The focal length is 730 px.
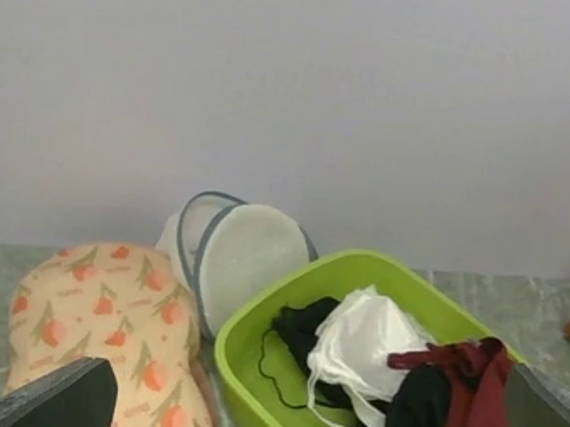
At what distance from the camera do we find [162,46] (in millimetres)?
685

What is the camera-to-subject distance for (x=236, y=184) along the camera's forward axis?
2.629 ft

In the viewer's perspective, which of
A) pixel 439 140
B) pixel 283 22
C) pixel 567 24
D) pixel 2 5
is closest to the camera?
pixel 2 5

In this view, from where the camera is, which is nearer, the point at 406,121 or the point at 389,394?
the point at 389,394

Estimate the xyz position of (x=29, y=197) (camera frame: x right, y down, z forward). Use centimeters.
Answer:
(-25.8, -1.4, 76.4)

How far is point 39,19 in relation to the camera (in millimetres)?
650

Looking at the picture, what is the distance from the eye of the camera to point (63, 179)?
757 millimetres

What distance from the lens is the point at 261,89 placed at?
2.401 feet

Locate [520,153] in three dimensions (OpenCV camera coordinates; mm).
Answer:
(279, -70, 849)

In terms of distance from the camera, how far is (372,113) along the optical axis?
77.6 cm

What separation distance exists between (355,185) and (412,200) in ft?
0.259

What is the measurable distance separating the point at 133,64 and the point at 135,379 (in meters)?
0.285

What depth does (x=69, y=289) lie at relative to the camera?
2.298 ft

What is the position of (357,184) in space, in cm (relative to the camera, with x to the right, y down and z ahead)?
(8.4, -3.2, 83.4)

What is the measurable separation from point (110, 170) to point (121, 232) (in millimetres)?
84

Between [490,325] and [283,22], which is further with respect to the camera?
[490,325]

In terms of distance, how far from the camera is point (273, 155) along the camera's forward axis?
2.582 feet

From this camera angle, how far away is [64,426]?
0.401 feet

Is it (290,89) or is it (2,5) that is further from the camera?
(290,89)

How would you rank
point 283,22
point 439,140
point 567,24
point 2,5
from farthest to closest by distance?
point 439,140 → point 567,24 → point 283,22 → point 2,5

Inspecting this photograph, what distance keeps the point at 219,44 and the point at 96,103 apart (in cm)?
12.9

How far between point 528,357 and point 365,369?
28.7 cm

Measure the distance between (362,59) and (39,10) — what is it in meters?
0.296
